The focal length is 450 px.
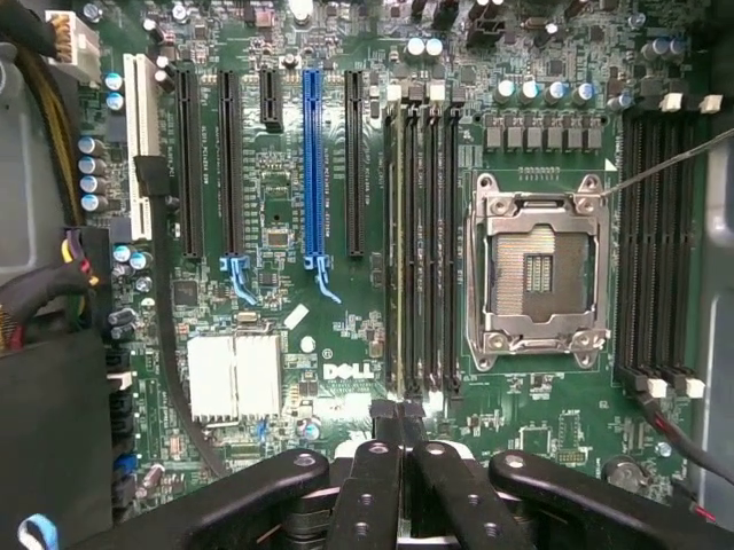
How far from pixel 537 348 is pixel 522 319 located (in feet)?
0.060

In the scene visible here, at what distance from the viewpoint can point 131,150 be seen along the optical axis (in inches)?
8.24

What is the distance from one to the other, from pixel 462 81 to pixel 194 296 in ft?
0.575

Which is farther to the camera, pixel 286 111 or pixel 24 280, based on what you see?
pixel 286 111

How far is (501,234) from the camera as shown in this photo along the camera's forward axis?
0.233 meters

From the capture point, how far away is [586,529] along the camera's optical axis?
0.086m

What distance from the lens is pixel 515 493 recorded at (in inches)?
3.75

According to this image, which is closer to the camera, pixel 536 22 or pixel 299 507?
pixel 299 507

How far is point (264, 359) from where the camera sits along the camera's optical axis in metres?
0.226

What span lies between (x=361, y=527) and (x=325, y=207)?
0.575ft

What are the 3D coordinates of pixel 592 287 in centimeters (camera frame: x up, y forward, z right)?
(-0.3, 23.8, 12.0)

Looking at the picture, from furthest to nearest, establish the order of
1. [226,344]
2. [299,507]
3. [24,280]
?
[226,344] > [24,280] > [299,507]

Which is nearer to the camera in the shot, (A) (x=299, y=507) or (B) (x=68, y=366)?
(A) (x=299, y=507)

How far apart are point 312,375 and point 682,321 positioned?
20.1 centimetres

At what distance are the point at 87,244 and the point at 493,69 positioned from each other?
0.707ft

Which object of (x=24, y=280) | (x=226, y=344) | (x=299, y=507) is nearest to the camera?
(x=299, y=507)

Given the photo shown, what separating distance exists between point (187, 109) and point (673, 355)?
28.1 cm

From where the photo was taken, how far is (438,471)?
0.098 meters

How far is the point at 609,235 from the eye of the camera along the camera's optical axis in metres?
0.239

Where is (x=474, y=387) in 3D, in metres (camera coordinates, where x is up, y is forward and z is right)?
(-0.058, 0.242, 0.058)

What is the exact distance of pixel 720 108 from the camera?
0.231 metres

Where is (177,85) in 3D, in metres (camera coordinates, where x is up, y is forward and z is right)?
(0.093, 0.214, -0.090)

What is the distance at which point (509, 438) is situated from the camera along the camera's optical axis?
0.245 metres
